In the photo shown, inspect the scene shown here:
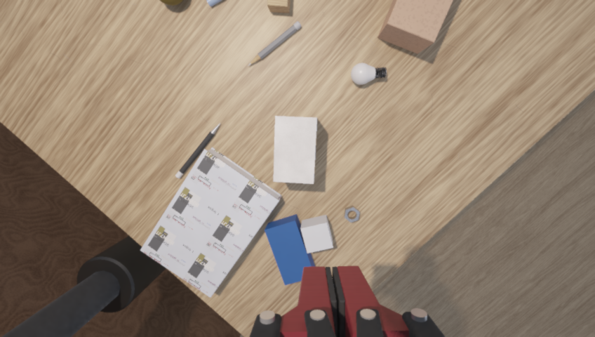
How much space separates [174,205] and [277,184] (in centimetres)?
14.2

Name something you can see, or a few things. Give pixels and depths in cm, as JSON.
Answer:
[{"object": "bulb", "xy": [366, 73], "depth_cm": 37.5}, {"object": "cube", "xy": [316, 234], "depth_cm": 40.1}, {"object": "nut", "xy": [354, 217], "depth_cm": 42.5}, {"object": "book", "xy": [210, 221], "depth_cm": 41.4}, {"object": "block", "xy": [295, 149], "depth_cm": 35.3}, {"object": "pencil", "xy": [276, 42], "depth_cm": 39.4}]

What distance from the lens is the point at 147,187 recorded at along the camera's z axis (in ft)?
1.459

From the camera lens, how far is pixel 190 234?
41.9 cm

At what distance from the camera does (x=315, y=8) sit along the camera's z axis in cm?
39.2

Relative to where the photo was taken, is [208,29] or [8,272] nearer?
[208,29]

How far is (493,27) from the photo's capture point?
1.249 feet

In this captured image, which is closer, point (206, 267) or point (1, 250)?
point (206, 267)

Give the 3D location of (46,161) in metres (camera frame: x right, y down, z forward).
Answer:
(-0.369, -0.011, 0.450)

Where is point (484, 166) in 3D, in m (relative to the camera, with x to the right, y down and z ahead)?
(0.249, -0.003, 0.407)

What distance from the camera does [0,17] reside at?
42.2 cm

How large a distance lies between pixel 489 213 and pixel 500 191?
0.104 meters

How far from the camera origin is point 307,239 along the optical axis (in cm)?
40.3

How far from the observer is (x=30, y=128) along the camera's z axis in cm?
44.3

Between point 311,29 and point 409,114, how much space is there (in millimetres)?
170

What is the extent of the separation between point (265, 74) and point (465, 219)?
49.65 inches

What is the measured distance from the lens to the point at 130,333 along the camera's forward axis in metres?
0.605

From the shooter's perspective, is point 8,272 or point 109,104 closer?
point 109,104
